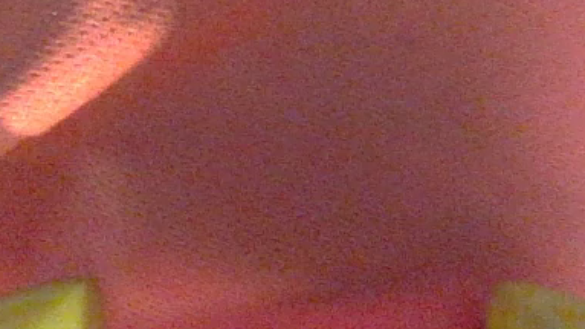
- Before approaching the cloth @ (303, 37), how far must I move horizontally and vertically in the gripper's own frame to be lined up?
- right by 0.1cm; up by 3.6cm
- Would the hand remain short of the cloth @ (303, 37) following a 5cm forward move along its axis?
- no
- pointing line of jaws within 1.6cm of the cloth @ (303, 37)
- no
